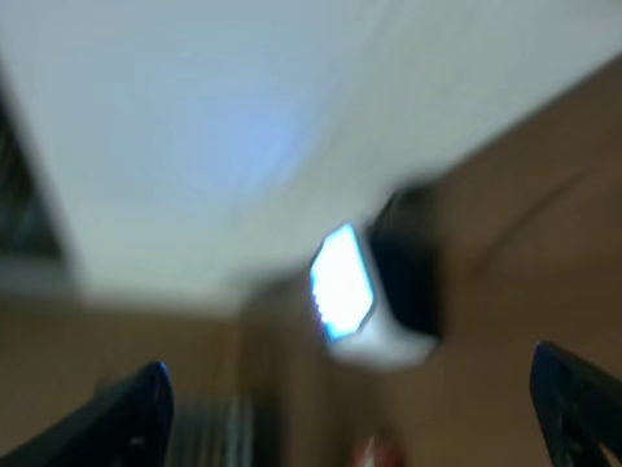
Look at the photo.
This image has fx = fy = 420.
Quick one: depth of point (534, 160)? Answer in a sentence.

Measured from the camera, point (534, 160) is 11 inches away.

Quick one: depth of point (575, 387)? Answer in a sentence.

Measured from the camera, point (575, 387) is 3 inches away.

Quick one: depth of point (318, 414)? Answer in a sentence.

Measured from the camera, point (318, 414) is 22 inches away.

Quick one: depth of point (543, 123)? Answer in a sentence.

Measured from the camera, point (543, 123) is 11 inches away.

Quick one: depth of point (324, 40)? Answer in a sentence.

Measured from the camera, point (324, 40) is 10 inches away.

